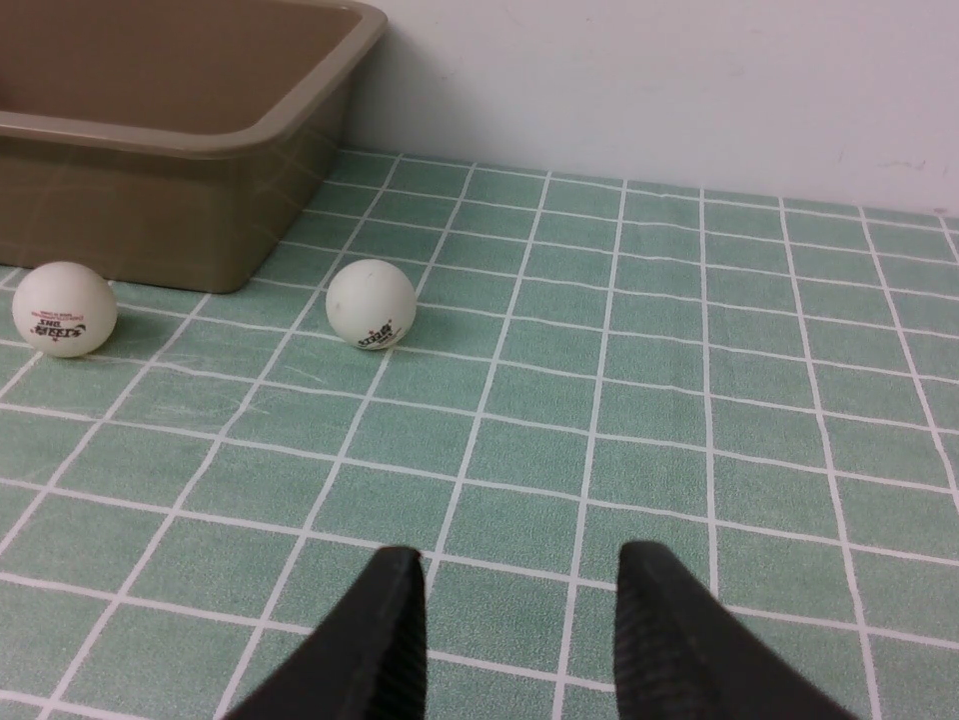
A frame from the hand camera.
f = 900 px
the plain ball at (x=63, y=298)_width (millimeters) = 41
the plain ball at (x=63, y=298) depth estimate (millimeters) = 373
